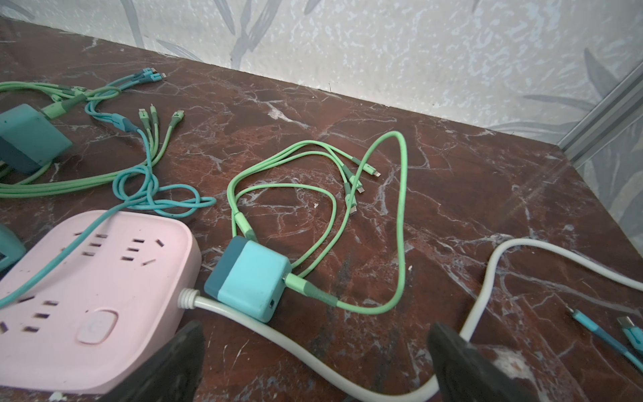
The lateral shift required before the jaws line up with the teal charger plug at pixel (244, 282) is 4.3 centimeters to the left.
Compared with the fingertips, the pink power strip sits off to the side by 12.3 centimeters to the left.
The pink power strip appears at a camera distance of 12.1 centimeters.
Looking down the gripper's axis, the fingertips are behind the teal charger plug at pixel (244, 282) by 4.8 centimeters.
